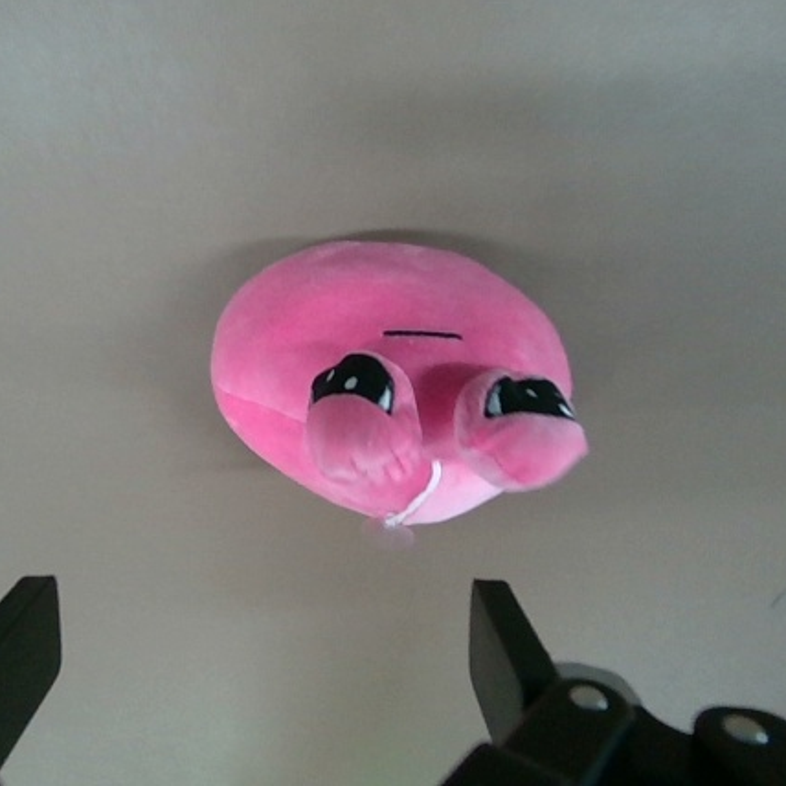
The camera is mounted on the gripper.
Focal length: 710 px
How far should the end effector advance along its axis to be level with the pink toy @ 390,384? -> ~0.123 metres
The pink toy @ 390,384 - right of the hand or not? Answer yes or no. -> yes
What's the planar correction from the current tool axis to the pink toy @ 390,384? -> right: 0.042 metres and up: 0.039 metres
